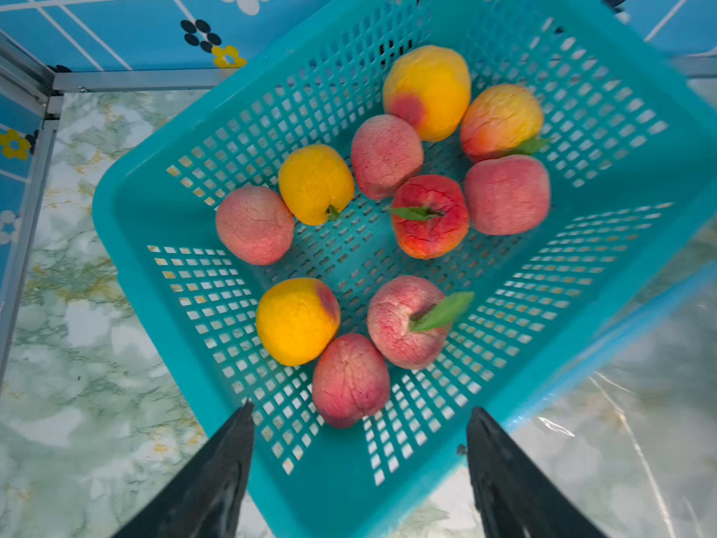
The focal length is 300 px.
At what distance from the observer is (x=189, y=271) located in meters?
0.22

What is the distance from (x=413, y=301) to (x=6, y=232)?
419 mm

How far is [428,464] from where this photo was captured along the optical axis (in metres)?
0.17

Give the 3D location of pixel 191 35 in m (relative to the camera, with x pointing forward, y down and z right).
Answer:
(0.304, -0.232, -0.177)

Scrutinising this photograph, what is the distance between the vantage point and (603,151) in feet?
0.79

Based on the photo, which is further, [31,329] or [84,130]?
[84,130]

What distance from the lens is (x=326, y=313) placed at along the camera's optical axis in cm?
23.2

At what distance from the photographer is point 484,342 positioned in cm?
21.6

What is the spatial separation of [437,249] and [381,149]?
89 millimetres

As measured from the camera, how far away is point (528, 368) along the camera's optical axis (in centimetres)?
17.6

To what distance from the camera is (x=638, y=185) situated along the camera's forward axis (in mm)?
227

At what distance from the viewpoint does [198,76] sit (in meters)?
0.33

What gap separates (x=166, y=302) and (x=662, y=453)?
1.322 ft

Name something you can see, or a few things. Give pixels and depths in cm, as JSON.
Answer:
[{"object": "red peach", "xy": [350, 380], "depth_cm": 21.9}, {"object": "teal basket", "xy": [330, 493], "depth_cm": 18.4}]

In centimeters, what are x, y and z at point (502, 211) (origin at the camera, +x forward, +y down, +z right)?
(23.3, -4.2, 11.2)

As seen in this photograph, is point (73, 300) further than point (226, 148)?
Yes

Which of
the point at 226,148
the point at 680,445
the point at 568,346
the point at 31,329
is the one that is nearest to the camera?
the point at 568,346

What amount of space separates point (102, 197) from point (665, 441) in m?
0.47
